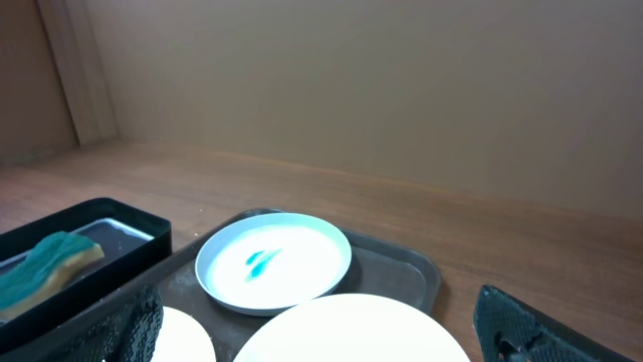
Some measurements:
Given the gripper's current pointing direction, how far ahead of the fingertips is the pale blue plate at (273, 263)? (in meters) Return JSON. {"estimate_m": 0.255}
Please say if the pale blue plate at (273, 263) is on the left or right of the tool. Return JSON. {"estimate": "left"}
